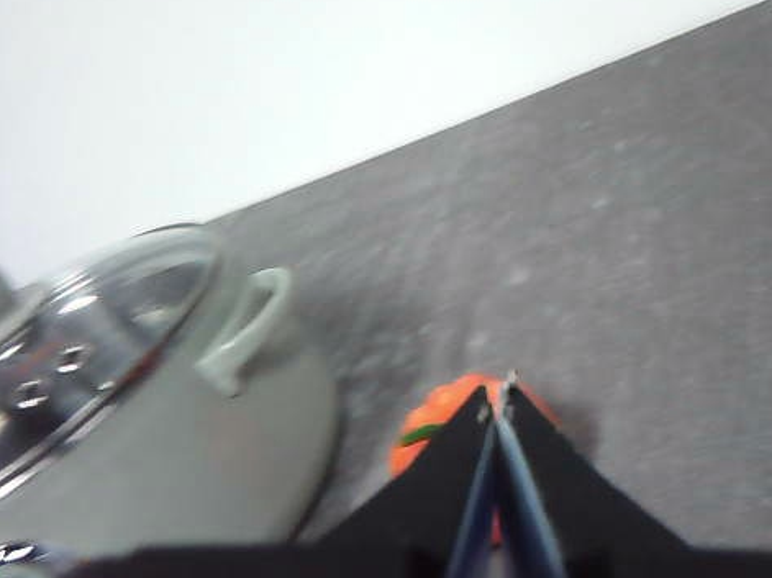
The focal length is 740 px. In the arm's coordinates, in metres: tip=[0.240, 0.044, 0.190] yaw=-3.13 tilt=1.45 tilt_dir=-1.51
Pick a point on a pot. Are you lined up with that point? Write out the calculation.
Pot: pixel (171, 444)
Where the gripper would land, going straight down: below the picture
Error right in the picture ≈ -0.192 m
Error up in the picture ≈ 0.150 m
Picture right, in the arm's axes = (cos(yaw), sin(yaw)) = (cos(-3.13), sin(-3.13)) = (-1.000, -0.012)
Picture up, in the arm's axes = (-sin(yaw), cos(yaw)) = (0.012, -1.000)
Move = error right × picture right + error up × picture up = -0.192 × (-1.000, -0.012) + 0.150 × (0.012, -1.000) = (0.194, -0.148) m
Goal = tip + move = (0.240, 0.044) + (0.194, -0.148) = (0.434, -0.104) m
Length of the move = √(0.194² + (-0.148)²) = 0.244 m
Lined up (within 0.02 m)? 0.244 ≥ 0.02, so no
